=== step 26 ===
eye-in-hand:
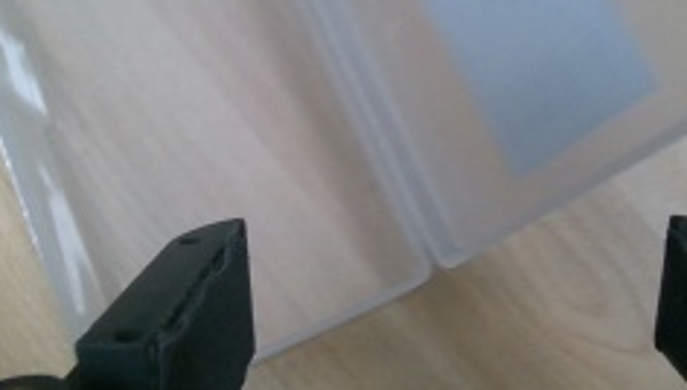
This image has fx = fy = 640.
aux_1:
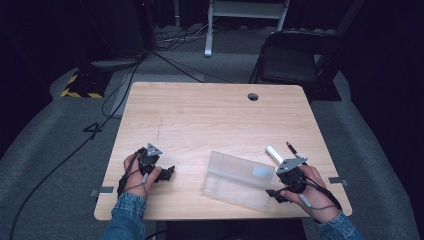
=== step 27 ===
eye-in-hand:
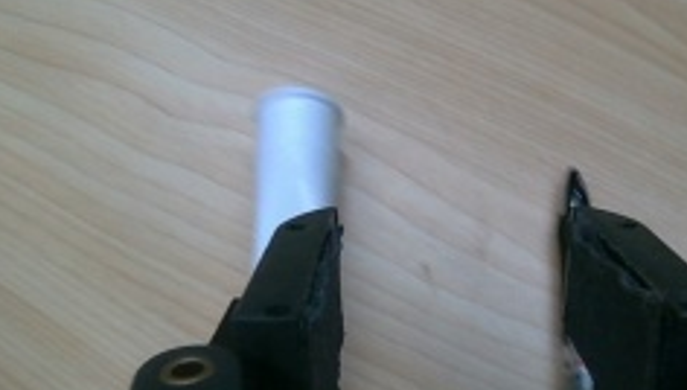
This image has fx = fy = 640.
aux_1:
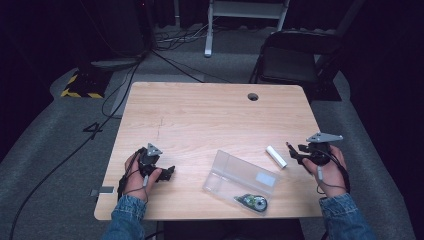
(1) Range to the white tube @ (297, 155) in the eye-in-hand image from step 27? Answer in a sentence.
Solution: It's roughly 17.5 cm from the lens.
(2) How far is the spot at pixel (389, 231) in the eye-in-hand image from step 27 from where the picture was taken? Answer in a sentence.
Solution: I'd say 18.8 cm.
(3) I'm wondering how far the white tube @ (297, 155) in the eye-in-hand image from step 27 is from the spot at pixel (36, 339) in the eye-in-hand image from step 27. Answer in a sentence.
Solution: That's roughly 8.5 cm.
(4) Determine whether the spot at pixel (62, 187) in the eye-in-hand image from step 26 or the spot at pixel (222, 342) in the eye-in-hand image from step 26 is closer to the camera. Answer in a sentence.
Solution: The closer one is the spot at pixel (222, 342) in the eye-in-hand image from step 26.
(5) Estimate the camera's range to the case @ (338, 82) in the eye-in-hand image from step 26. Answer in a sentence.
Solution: That's 15.7 cm.
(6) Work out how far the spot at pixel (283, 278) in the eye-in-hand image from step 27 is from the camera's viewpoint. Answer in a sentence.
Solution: Its depth is about 8.3 cm.
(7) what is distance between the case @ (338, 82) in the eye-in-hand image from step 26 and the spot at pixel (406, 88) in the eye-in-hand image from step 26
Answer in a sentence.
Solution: My estimate is 1.7 cm.
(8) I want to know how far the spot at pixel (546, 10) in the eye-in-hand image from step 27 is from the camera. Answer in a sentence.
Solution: That's 22.9 cm.
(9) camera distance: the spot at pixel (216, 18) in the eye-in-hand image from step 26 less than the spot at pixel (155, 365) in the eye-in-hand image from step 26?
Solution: no
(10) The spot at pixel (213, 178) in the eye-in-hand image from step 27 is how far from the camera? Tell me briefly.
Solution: About 19.8 cm.
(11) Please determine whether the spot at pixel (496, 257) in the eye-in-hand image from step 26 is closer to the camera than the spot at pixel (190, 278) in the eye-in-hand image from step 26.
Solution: no
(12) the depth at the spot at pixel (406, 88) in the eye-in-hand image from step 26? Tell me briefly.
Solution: Roughly 15.6 cm from the viewpoint.
